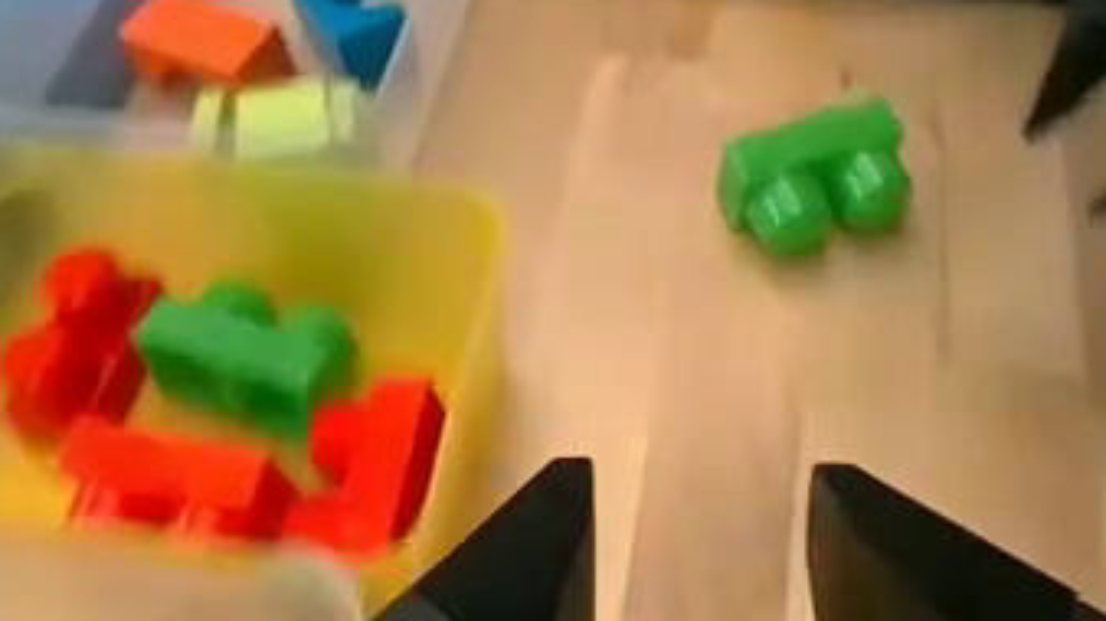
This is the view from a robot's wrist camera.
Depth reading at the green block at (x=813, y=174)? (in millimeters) 372 millimeters
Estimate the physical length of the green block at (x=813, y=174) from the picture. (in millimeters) 63 millimeters
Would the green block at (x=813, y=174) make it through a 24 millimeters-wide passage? no
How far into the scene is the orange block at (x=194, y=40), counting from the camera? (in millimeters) 414 millimeters
